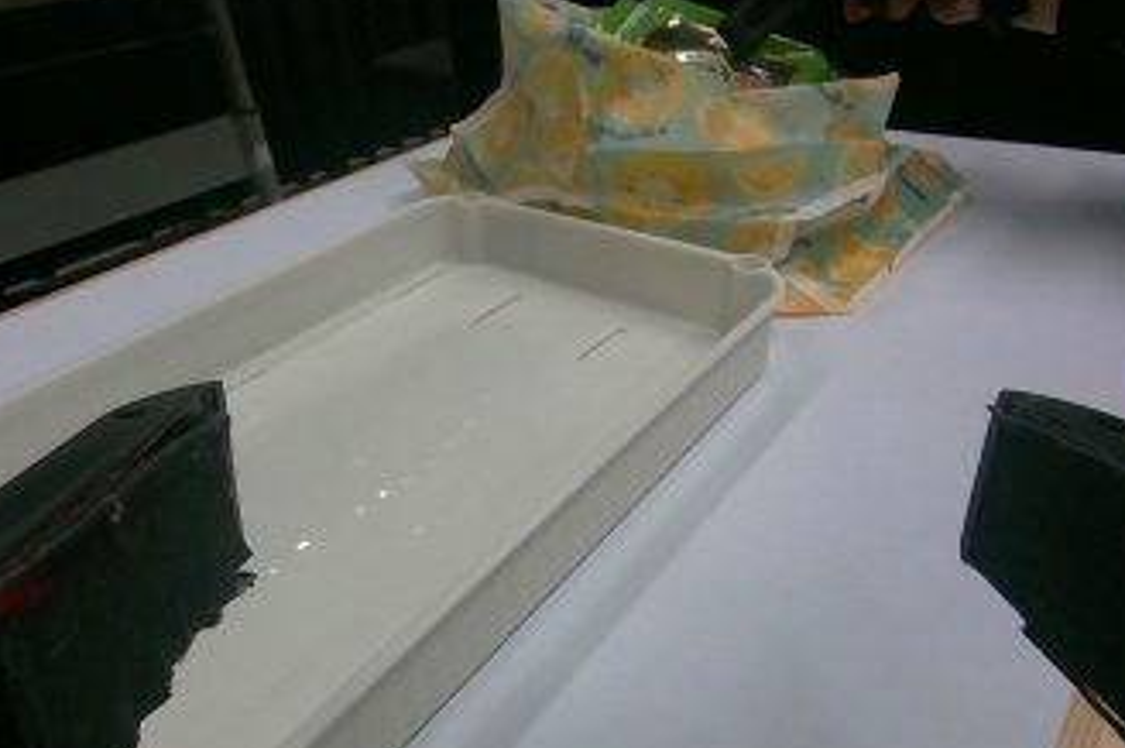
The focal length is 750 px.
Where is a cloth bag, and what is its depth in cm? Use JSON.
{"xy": [615, 138], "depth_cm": 34.8}
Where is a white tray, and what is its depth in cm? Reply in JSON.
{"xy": [485, 365], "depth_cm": 33.3}
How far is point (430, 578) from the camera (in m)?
0.237
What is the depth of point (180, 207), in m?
1.935
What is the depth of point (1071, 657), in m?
0.079
